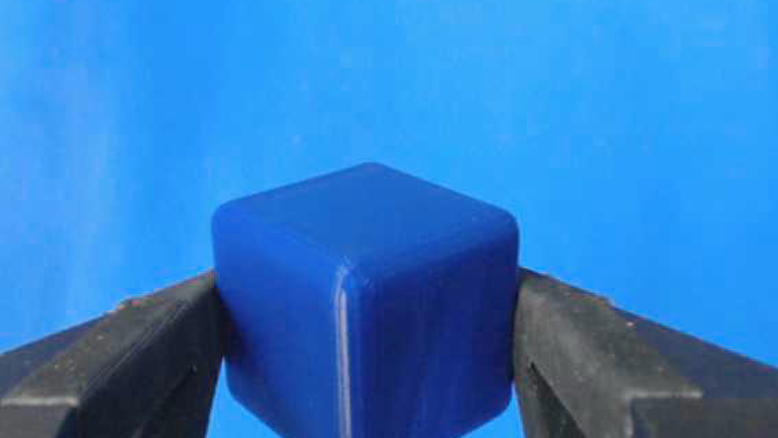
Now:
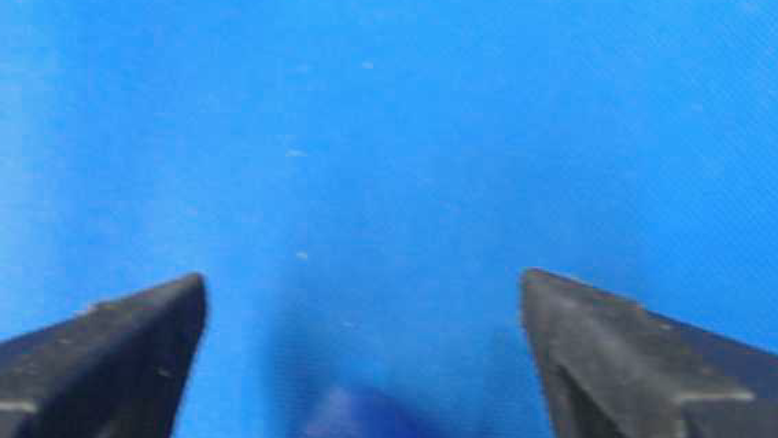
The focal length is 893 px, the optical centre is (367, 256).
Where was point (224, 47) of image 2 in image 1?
[259, 74]
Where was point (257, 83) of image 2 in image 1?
[280, 99]
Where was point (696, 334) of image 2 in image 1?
on the gripper
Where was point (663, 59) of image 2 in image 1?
[536, 104]
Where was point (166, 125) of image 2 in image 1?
[219, 122]
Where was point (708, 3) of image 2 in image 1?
[565, 72]
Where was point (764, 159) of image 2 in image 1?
[593, 168]
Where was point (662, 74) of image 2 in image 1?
[535, 113]
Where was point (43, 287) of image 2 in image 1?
[132, 221]
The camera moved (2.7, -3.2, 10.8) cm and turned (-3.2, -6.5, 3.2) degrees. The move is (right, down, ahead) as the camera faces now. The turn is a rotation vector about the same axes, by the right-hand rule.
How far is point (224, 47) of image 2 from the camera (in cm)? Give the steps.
Match in image 1: (259, 74)
Lens distortion: small
With the camera's turn undone = (259, 74) rotated by (3.2, 6.5, -3.2) degrees = (349, 27)
Disparity in x = 349 - 224 = 125 px
Pixels from centre = 349 - 367 = -18 px
Depth = (focal length * move right - pixels from centre * move ahead) / disparity = (893 * 2.7 - (-18) * 10.8) / 125 = (2411.1 - (-194.4)) / 125 = 2605.5 / 125 = 20.8 cm
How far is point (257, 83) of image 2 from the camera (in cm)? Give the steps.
Match in image 1: (280, 99)
Lens distortion: small
With the camera's turn undone = (280, 99) rotated by (3.2, 6.5, -3.2) degrees = (371, 50)
Disparity in x = 371 - 257 = 114 px
Pixels from centre = 371 - 367 = 4 px
Depth = (focal length * move right - pixels from centre * move ahead) / disparity = (893 * 2.7 - 4 * 10.8) / 114 = (2411.1 - 43.2) / 114 = 2367.9 / 114 = 20.8 cm
